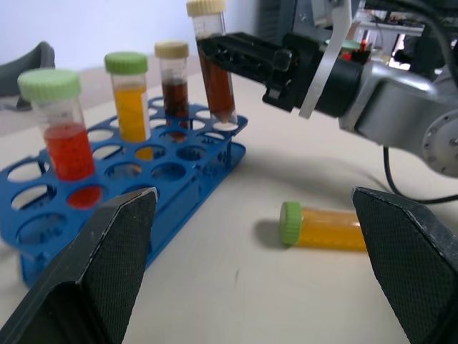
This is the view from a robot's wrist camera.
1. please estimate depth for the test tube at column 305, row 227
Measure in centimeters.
Estimated at 21.3 cm.
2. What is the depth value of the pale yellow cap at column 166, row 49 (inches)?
Depth: 10.8 in.
